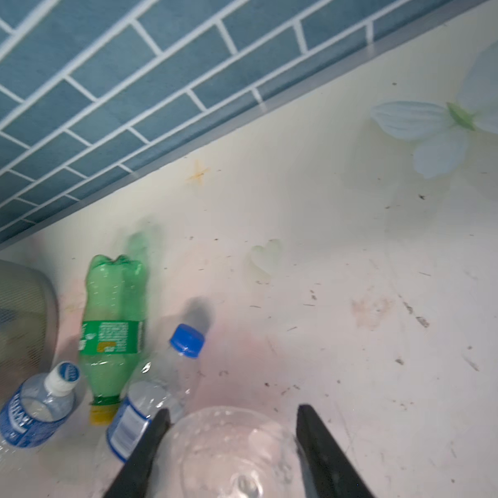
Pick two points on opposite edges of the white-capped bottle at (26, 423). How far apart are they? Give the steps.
Physical size ~ 5.9 cm
Edge pixels: (6, 403), (44, 441)
Apparent size = sqrt((44 - 6)**2 + (441 - 403)**2) = 54 px
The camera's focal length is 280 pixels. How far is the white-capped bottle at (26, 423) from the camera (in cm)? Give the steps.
Distance = focal length * physical size / apparent size = 280 * 5.9 / 54 = 30.6 cm
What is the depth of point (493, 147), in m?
0.213
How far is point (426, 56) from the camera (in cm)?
25.0
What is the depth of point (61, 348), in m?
0.394
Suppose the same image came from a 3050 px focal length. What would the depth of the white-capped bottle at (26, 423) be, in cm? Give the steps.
Distance = focal length * physical size / apparent size = 3050 * 5.9 / 54 = 333.2 cm
